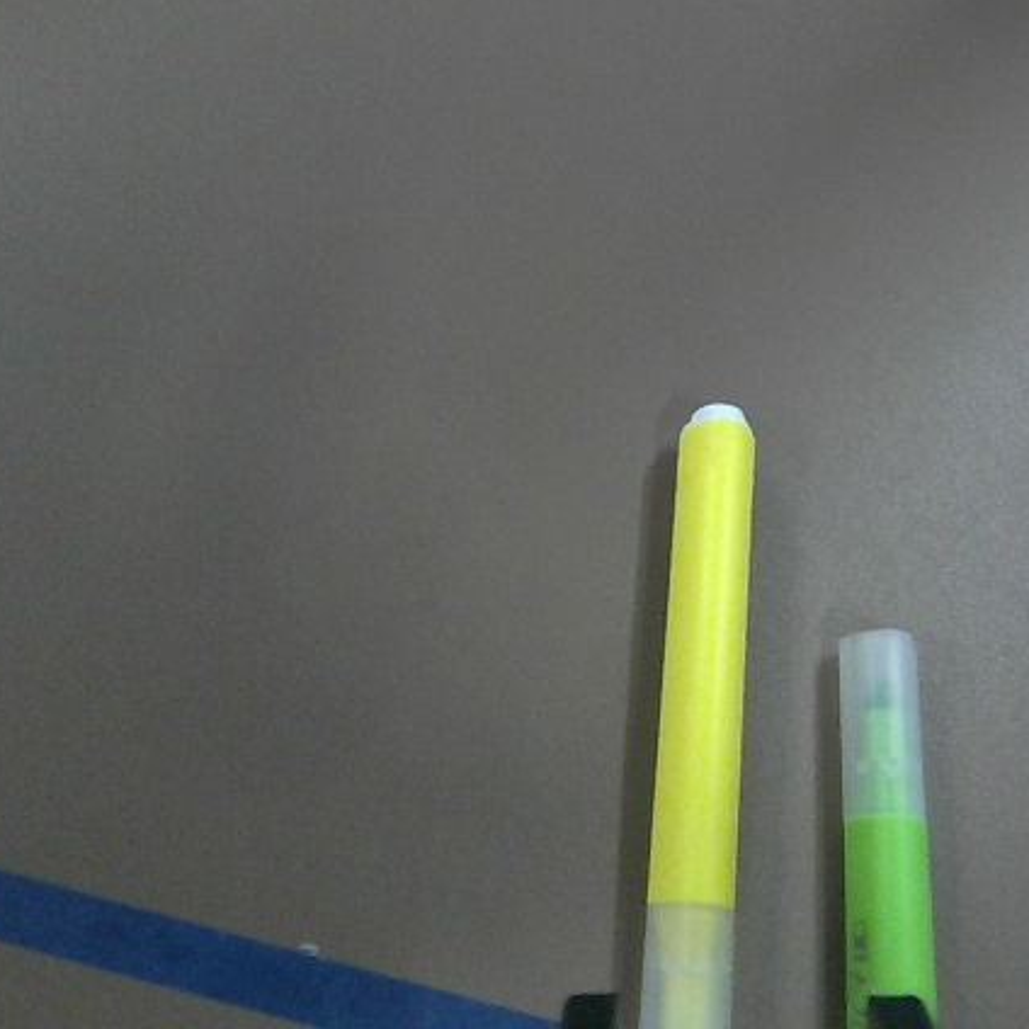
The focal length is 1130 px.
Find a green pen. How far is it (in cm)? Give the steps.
Position in the image: (889, 857)
Opposite edges: (842, 831), (927, 827)
Size in pixels = √((927 − 842)² + (831 − 827)²) = 85 px
True size ≈ 1.5 cm
Depth = focal length × true size ÷ size in pixels = 1130 × 1.5 ÷ 85 = 19.9 cm
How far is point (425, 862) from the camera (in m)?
0.195
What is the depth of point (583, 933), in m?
0.195
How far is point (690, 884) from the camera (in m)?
0.195
